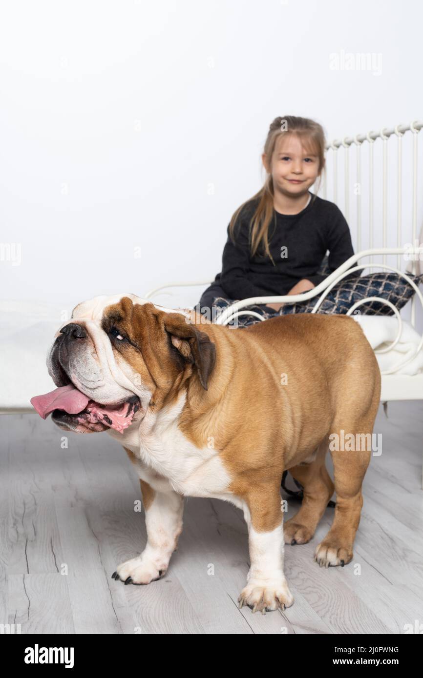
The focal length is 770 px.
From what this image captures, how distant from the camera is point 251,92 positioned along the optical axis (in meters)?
5.39

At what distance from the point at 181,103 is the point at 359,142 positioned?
185cm

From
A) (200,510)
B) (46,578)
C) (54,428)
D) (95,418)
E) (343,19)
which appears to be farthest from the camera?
(343,19)

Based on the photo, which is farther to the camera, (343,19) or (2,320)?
(343,19)

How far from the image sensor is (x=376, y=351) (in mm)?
2883

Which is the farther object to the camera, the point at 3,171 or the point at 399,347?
the point at 3,171

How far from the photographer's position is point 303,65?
5.36 meters

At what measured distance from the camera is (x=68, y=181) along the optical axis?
5.41 m

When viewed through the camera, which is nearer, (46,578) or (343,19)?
(46,578)

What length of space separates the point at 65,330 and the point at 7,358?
94 cm

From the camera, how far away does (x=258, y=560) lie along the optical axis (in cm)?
205

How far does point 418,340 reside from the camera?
293cm

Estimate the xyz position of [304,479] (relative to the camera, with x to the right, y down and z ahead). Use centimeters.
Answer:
(31, 47, 256)

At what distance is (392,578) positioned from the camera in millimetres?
2271

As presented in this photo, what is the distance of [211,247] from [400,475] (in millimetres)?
2635

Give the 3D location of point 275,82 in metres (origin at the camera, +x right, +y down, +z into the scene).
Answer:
(0.45, -1.81, 5.38)

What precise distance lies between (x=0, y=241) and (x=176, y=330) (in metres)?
3.98

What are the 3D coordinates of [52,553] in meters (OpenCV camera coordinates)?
(-0.51, 0.69, 2.45)

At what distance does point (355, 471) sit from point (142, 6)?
4.09 metres

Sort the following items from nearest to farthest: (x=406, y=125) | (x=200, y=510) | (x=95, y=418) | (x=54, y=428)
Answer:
1. (x=95, y=418)
2. (x=200, y=510)
3. (x=406, y=125)
4. (x=54, y=428)

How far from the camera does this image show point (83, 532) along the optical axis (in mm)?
2625

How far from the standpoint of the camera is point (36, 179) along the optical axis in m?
5.38

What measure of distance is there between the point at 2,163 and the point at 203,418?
3958 mm
